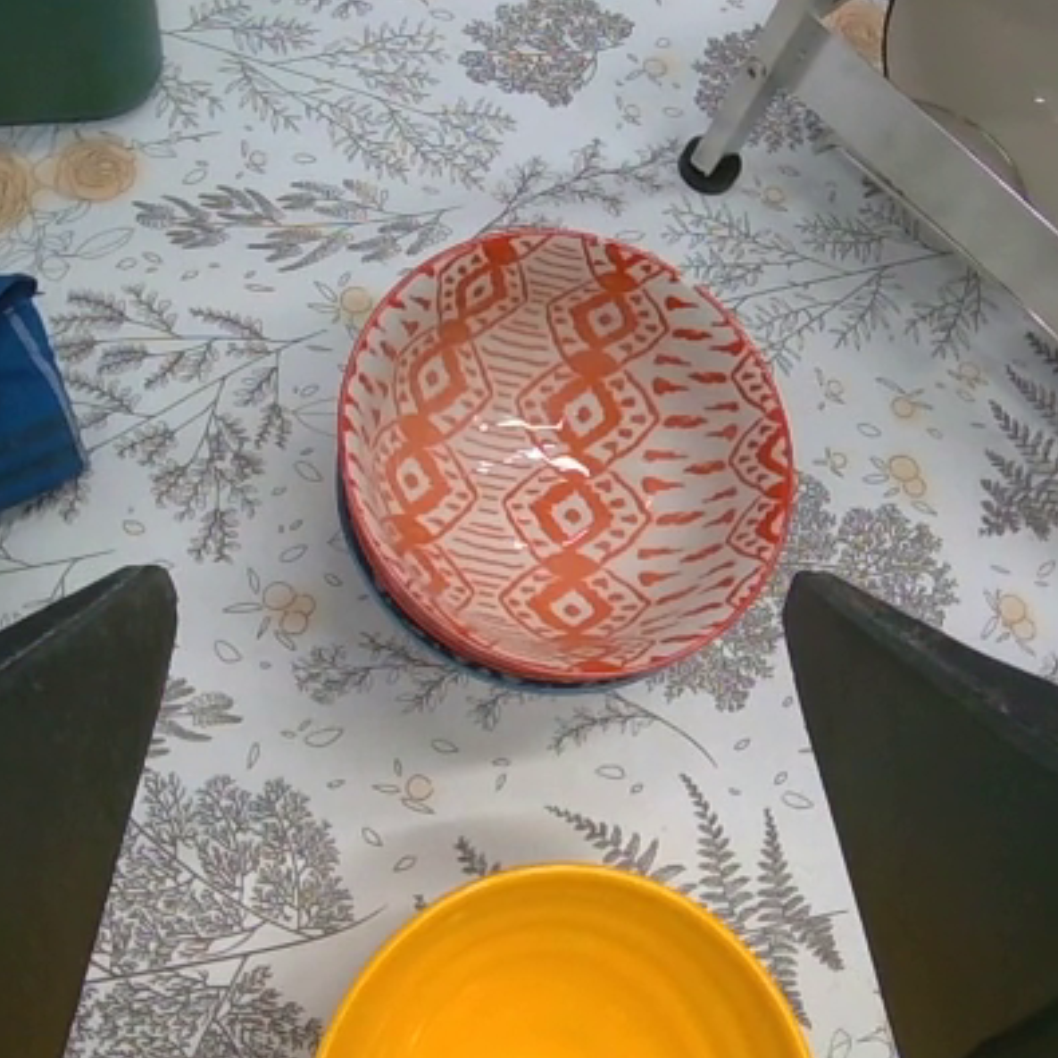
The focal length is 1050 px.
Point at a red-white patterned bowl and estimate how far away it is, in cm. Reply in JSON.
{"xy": [571, 445], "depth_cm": 30.9}
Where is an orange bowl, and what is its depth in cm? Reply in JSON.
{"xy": [553, 981], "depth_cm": 27.8}
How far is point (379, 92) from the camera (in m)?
0.40
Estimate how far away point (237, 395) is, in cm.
34.6
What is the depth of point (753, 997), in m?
0.26
